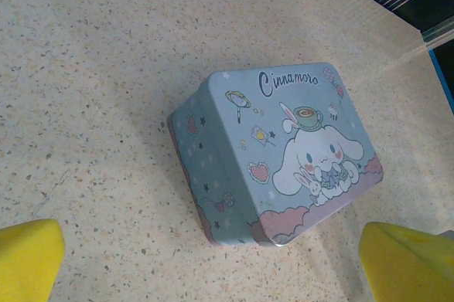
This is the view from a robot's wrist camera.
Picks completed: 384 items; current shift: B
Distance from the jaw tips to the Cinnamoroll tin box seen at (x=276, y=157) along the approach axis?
about 0.120 meters

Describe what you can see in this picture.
A pastel blue and pink tin box decorated with a white long-eared cartoon character sits on a speckled pale surface, with two yellow gripper fingertips at the edges.

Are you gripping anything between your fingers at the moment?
No, nothing is held between my fingers.

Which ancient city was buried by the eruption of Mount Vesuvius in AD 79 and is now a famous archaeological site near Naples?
That city was Pompeii.

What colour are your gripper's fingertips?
Bright yellow

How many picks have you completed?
I have completed 384 items.

